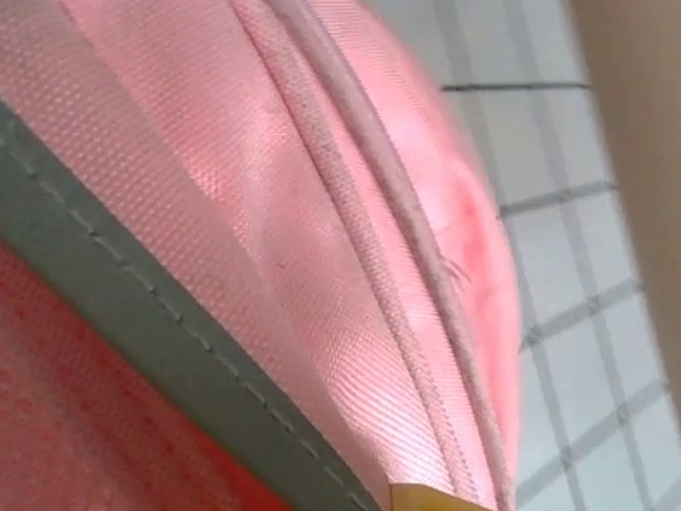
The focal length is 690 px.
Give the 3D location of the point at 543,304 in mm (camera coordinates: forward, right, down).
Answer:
(541, 162, 39)

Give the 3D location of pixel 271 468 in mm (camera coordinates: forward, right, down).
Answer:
(68, -7, 21)

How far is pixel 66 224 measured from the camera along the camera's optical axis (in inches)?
2.55

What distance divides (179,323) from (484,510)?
4.3cm

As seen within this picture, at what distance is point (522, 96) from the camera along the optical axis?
57.8 cm

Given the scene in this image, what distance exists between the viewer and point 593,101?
67.7cm

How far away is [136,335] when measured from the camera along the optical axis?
65 millimetres

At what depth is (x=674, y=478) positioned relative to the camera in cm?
62.9

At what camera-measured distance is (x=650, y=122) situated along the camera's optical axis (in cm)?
69.3

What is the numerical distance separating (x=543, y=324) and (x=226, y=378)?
50.0 centimetres

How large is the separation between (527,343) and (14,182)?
1.617ft

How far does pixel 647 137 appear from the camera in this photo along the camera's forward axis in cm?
69.7

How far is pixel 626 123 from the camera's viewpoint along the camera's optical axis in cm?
70.9

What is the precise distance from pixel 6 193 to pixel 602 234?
2.043 feet

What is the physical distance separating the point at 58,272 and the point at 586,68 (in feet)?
2.304

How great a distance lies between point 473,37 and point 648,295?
0.352 metres

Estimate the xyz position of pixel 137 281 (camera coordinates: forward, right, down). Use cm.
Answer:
(6.6, -1.9, 0.2)

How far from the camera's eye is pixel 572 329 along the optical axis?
0.562 meters
